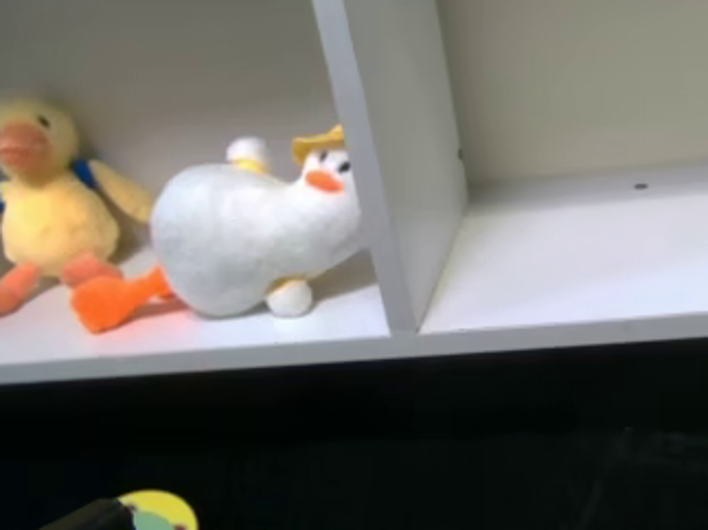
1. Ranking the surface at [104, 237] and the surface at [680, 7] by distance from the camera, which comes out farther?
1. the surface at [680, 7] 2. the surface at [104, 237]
2. the surface at [104, 237]
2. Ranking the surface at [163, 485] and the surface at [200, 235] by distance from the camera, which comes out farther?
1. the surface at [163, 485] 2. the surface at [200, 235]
1. the surface at [163, 485]
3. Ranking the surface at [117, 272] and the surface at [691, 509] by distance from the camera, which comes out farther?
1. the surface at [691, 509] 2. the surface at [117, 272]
2. the surface at [117, 272]
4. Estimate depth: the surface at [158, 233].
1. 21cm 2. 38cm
2. 38cm
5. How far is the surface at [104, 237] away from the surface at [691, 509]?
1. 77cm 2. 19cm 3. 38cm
3. 38cm
